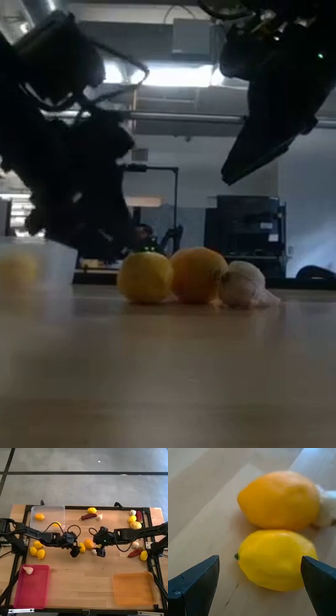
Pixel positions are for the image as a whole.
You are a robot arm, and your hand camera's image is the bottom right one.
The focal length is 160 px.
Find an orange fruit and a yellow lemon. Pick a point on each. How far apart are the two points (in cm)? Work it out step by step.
Orange fruit: at (280, 499), depth: about 12.8 cm
Yellow lemon: at (276, 558), depth: about 11.5 cm
Difference in the image plane: about 4.6 cm
Depth difference = 12.8 - 11.5 = 1.3 cm
Straight-line distance = sqrt(difference in the image plane^2 + depth difference^2) = sqrt(4.6^2 + 1.3^2) = 4.8 cm
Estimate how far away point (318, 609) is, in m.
0.077
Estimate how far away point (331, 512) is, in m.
0.159
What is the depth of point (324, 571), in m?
0.078
